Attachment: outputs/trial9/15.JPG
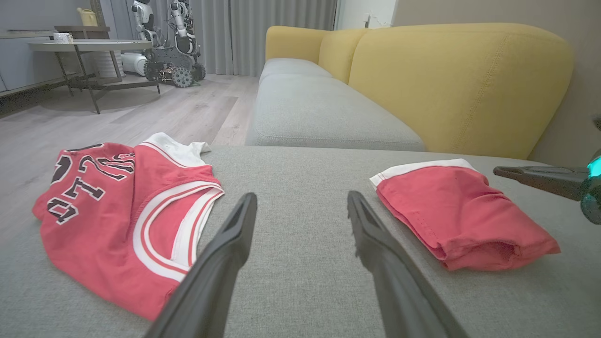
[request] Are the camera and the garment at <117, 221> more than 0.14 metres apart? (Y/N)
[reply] Y
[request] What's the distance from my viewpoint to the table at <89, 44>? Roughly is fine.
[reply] 1.4 metres
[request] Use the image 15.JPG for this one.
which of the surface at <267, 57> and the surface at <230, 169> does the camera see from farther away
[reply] the surface at <267, 57>
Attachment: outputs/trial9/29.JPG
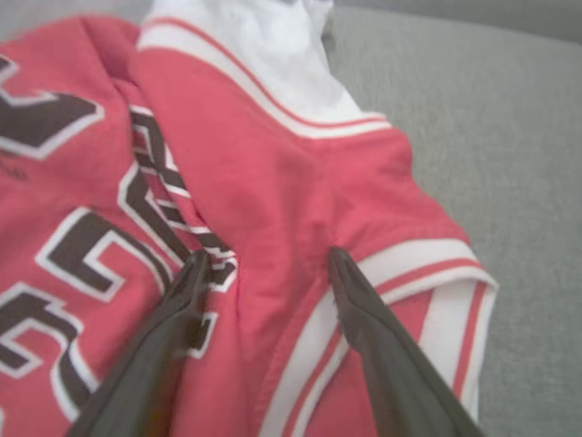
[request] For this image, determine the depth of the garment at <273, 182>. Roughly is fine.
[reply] 0.1 metres
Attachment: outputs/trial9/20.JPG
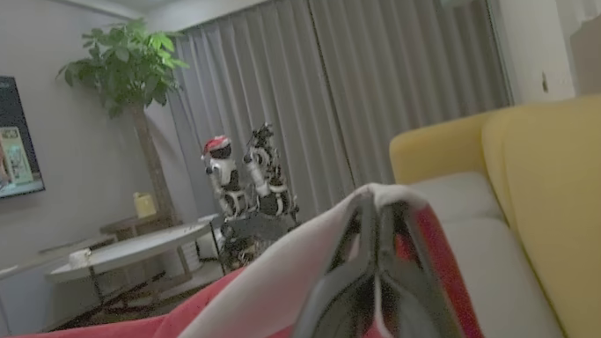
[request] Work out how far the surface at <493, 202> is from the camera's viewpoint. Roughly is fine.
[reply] 1.6 metres
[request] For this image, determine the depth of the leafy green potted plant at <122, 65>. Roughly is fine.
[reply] 3.5 metres
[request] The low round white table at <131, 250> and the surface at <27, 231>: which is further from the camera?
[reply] the surface at <27, 231>
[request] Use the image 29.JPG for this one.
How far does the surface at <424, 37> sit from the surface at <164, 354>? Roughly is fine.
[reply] 0.2 metres
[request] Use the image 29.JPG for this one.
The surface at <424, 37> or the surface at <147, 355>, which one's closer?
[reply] the surface at <147, 355>
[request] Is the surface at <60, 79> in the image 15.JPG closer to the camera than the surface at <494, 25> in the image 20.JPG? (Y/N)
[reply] Y
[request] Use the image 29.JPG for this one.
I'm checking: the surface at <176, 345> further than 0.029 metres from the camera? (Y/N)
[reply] Y
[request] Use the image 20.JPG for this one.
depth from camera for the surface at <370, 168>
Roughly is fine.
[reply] 3.7 metres
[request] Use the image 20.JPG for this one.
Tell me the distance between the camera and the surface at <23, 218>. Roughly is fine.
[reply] 2.9 metres
